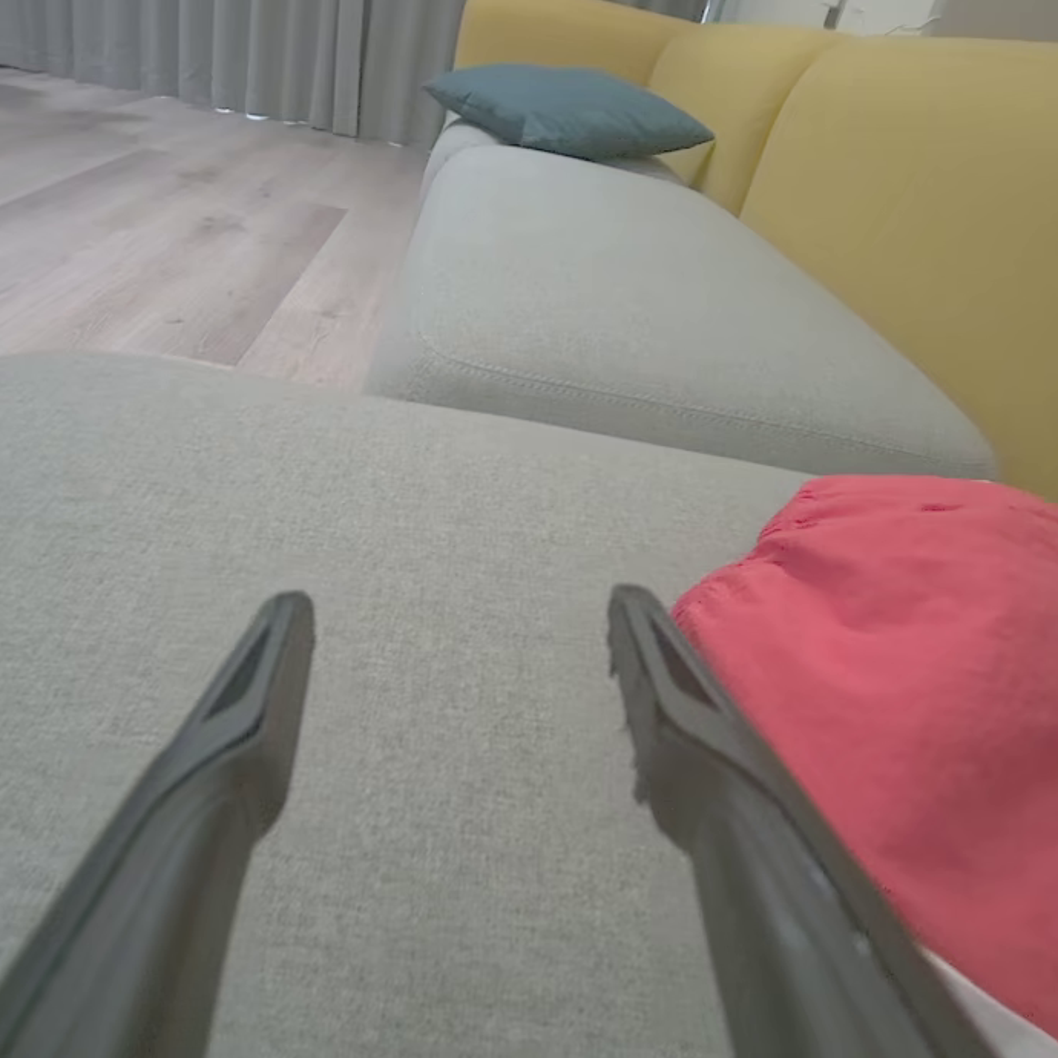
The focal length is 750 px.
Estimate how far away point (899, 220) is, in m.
0.933
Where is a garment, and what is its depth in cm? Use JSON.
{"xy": [1044, 719], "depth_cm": 21.0}
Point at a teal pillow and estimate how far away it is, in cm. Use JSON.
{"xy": [568, 111], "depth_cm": 148.3}
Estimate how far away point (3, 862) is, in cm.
17.6
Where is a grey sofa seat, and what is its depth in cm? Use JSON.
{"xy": [601, 313], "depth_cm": 65.4}
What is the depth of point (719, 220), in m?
1.180
